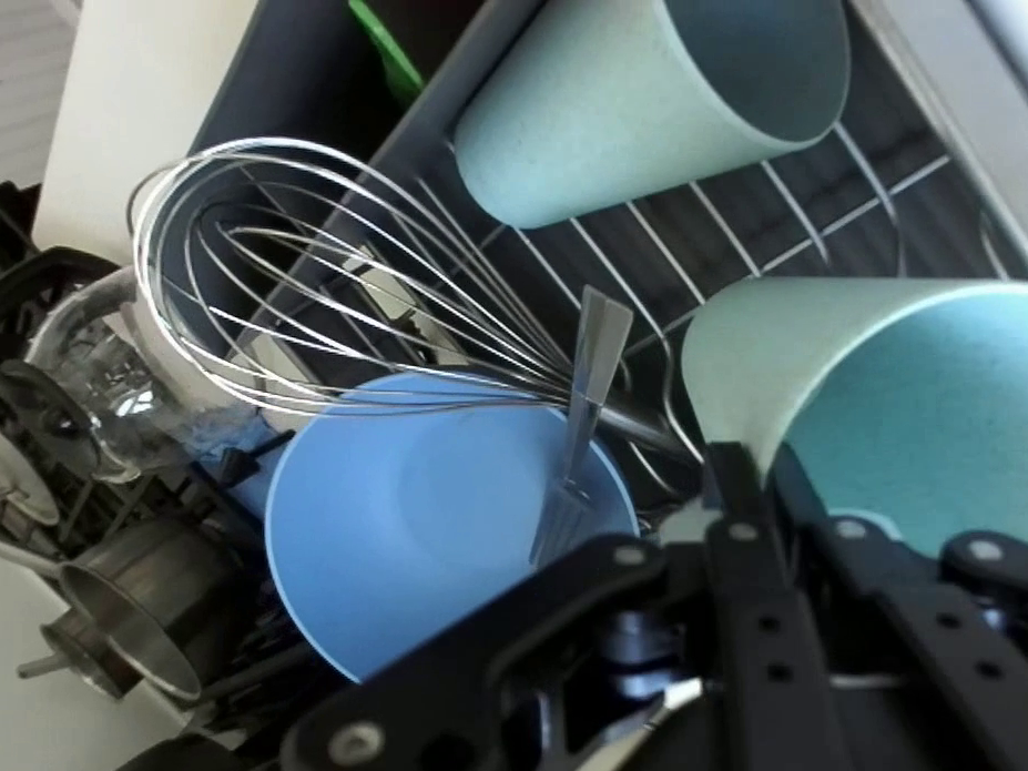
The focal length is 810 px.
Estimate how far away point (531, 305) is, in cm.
40.9
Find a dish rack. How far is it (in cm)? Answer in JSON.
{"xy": [936, 192], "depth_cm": 29.6}
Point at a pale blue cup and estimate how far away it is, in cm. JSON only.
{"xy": [645, 92], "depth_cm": 22.6}
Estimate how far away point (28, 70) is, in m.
1.502
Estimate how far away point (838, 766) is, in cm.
7.3
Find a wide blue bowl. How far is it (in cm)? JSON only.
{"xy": [408, 489], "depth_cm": 42.2}
